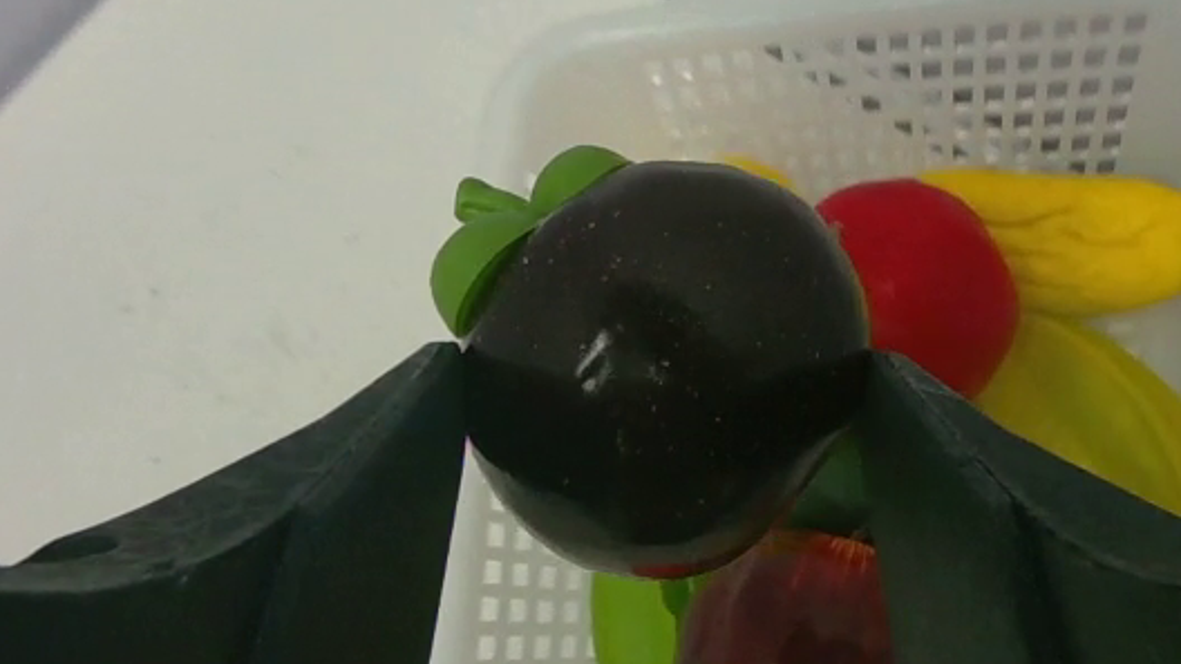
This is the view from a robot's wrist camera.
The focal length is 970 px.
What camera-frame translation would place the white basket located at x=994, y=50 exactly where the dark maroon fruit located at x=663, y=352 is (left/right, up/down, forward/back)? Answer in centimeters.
Left: 10.5 centimeters, down: 7.8 centimeters, back: 19.3 centimeters
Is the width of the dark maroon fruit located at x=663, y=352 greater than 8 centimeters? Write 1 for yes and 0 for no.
0
